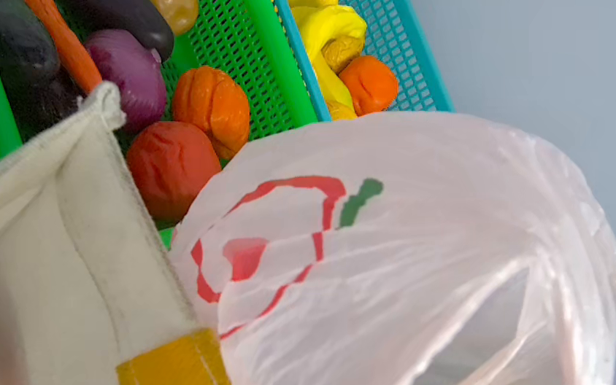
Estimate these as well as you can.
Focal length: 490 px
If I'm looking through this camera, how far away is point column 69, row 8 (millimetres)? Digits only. 398
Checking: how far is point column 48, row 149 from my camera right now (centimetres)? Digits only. 13
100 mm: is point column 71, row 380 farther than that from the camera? yes
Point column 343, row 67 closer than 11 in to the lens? no
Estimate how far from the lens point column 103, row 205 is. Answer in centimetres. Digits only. 14
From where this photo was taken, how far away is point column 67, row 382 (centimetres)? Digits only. 16
